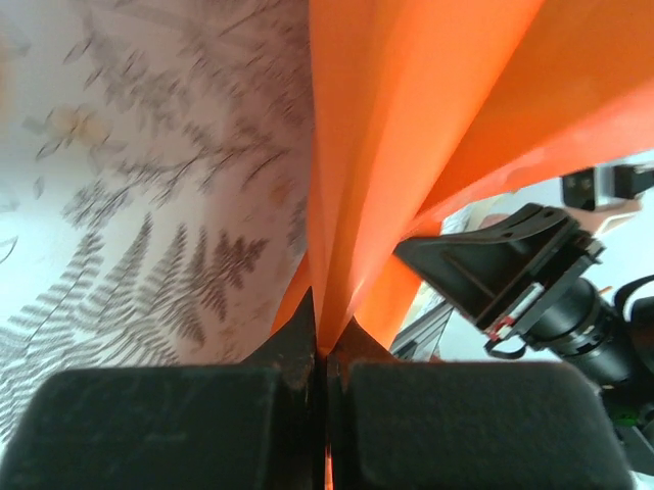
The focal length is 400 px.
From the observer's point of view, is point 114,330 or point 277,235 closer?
point 114,330

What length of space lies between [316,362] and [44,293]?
0.116 metres

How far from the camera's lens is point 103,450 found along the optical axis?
30mm

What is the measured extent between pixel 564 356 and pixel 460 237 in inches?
4.85

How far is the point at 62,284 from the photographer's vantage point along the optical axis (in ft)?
0.481

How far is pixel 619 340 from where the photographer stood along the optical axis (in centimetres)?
28.7

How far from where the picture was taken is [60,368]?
16.0cm

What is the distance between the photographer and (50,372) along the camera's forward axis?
15.8cm

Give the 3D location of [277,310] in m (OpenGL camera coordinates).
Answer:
(-0.031, -0.044, -0.273)

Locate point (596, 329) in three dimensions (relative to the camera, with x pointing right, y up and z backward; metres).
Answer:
(0.196, -0.060, -0.285)

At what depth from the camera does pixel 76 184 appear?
0.445 ft

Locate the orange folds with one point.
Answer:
(409, 102)

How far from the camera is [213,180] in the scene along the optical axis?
0.599 feet

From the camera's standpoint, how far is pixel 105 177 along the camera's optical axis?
14.3 cm

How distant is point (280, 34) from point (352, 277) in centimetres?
13.4

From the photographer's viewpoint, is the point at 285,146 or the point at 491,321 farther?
the point at 491,321

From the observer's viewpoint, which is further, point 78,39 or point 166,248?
point 166,248

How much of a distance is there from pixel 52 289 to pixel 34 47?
0.265 feet
